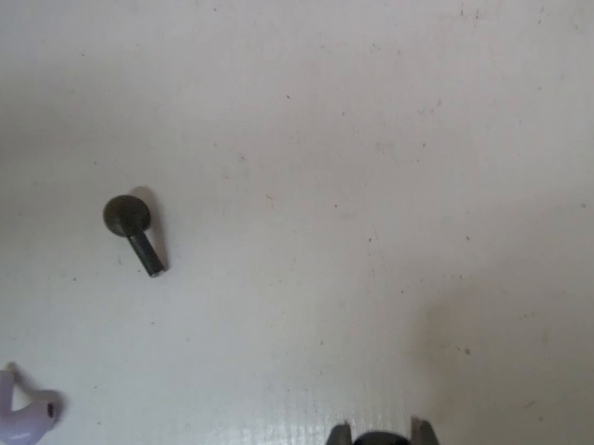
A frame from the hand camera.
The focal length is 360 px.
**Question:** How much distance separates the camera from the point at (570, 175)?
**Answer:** Approximately 113 millimeters

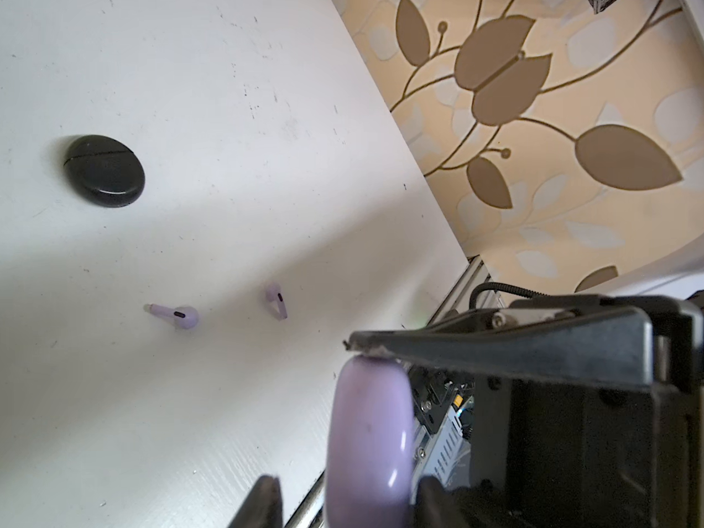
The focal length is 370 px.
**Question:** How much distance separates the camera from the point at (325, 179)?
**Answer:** Approximately 473 millimeters

